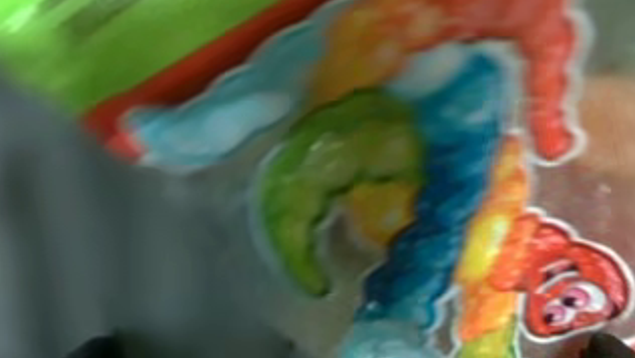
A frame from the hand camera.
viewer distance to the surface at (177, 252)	10 cm
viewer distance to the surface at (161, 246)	10 cm
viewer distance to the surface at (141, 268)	10 cm
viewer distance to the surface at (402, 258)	9 cm
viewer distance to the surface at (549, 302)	9 cm
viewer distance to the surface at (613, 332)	10 cm
